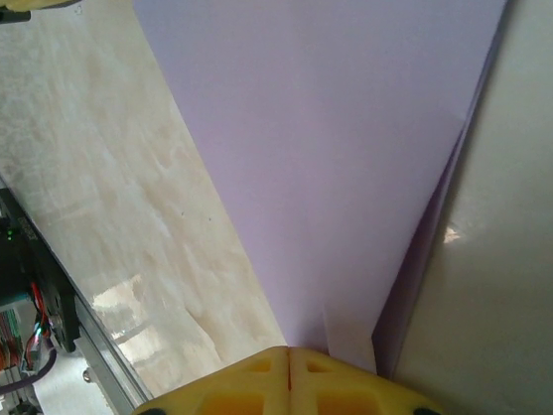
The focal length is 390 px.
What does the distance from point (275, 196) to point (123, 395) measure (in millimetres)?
228

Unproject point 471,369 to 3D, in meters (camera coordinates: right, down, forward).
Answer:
(0.033, 0.028, 0.064)

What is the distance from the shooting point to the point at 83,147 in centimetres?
18.8

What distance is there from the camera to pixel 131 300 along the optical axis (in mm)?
189

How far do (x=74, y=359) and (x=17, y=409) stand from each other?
11.040ft

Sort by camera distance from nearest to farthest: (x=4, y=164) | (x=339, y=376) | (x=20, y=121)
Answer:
(x=339, y=376) → (x=20, y=121) → (x=4, y=164)

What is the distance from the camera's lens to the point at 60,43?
179 mm

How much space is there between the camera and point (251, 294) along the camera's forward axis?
4.30 inches

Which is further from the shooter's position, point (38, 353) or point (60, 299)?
point (38, 353)

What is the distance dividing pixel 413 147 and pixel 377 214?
1.5 cm

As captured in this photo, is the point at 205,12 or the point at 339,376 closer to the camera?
the point at 339,376

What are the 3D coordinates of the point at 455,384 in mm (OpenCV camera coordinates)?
(32, 31, 67)

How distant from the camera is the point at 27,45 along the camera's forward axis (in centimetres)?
22.1

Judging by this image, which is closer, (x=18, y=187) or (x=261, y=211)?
(x=261, y=211)

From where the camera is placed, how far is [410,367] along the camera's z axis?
7.4 centimetres

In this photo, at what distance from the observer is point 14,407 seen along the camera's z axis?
2.858 m

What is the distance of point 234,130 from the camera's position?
9.8 centimetres

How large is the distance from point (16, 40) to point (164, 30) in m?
0.183

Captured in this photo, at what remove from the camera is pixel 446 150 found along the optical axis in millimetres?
59

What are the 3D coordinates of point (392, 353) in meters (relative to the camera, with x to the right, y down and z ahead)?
(0.023, 0.029, 0.076)

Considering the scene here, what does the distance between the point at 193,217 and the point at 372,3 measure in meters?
0.082

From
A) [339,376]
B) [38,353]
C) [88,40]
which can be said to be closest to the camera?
[339,376]

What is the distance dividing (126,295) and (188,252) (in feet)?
0.263
